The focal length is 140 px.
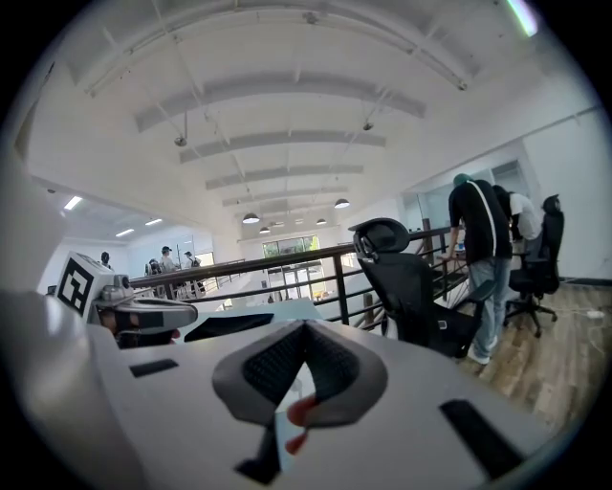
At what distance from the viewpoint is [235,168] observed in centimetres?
373.4

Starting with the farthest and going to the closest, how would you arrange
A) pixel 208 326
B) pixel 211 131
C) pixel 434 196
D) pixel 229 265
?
pixel 434 196
pixel 211 131
pixel 229 265
pixel 208 326

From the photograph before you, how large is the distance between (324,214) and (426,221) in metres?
4.069

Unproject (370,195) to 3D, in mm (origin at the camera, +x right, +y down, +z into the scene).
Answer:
(2256, -1849, 4815)

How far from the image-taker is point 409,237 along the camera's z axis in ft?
1.530

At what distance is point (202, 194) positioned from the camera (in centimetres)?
424.3

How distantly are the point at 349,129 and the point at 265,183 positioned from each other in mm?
3132

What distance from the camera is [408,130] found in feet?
8.454

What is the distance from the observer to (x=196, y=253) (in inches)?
184.69

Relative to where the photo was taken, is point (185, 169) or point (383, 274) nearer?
point (383, 274)

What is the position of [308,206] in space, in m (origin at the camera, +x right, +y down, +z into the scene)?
(0.011, -1.801, 6.254)

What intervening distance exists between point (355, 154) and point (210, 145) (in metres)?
3.952

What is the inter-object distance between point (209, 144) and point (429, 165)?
16.566ft

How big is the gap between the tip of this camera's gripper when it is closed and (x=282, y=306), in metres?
0.697

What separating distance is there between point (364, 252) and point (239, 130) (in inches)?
142.14

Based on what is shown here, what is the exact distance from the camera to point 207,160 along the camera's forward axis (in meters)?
2.968

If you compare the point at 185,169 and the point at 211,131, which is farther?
the point at 185,169

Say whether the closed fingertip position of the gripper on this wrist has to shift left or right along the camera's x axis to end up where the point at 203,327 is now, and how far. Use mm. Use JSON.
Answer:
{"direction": "left", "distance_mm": 454}

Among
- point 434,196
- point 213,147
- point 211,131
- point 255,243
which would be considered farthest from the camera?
point 255,243

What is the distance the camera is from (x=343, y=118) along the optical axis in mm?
2553

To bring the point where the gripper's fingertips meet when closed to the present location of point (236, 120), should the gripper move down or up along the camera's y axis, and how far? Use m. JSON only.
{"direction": "up", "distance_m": 2.591}

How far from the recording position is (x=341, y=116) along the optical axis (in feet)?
8.165

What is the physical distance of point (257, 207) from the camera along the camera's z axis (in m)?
5.869

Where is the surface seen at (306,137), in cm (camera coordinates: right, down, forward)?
(-4.0, -265.8, 300.6)

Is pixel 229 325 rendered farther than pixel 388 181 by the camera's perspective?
No

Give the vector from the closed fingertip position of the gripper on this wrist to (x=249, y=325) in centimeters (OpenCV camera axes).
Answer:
(-23.3, 26.8, 41.2)

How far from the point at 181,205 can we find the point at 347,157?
5.554m
